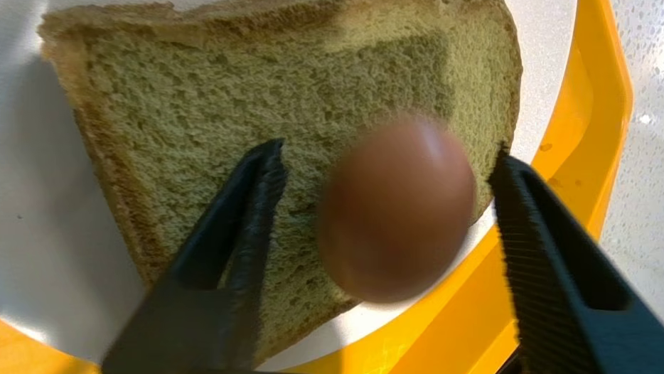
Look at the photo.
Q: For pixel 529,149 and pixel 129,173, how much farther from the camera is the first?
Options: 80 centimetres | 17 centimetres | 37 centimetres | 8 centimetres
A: 8 centimetres
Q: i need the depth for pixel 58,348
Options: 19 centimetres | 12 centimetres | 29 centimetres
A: 12 centimetres
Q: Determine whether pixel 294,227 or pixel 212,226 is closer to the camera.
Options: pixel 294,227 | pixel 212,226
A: pixel 212,226
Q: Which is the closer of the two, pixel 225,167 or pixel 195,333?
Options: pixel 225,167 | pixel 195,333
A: pixel 195,333
